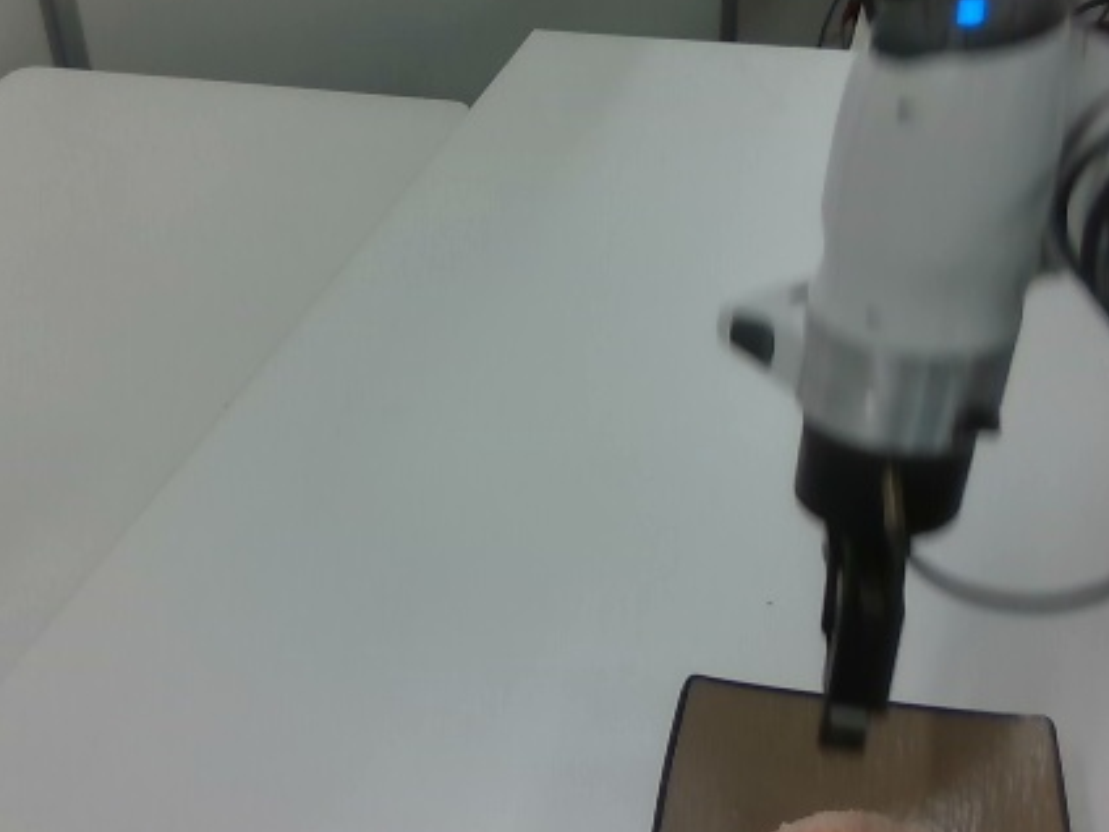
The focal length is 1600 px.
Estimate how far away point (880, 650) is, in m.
0.69
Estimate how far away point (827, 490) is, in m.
0.70
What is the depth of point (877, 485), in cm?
68.6
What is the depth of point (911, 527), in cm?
69.5
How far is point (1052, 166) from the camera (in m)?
0.61
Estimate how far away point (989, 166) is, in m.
0.59
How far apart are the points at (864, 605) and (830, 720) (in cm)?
8.1
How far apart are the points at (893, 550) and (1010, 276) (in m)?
0.14
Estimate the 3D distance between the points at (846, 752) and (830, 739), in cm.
1.1
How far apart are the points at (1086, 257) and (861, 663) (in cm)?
19.5
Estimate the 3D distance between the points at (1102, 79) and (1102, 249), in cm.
6.8
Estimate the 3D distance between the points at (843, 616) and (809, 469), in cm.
6.7
